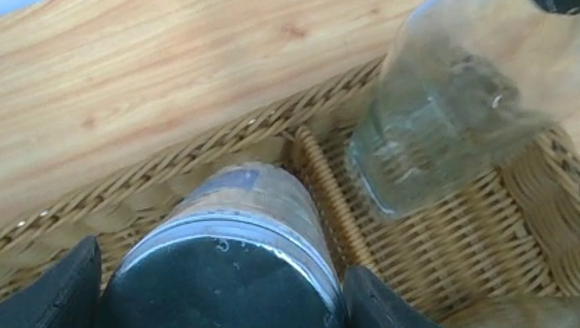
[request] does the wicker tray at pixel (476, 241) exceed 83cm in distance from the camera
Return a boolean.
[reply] False
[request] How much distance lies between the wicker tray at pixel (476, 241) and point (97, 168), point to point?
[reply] 24.1cm.
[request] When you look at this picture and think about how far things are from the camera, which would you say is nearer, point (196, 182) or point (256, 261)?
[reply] Point (256, 261).
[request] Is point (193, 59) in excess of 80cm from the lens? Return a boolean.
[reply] False
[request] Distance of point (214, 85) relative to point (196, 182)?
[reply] 8.2cm.
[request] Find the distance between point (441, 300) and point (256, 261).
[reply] 27.1cm.
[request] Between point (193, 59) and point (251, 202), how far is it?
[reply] 27.6cm.
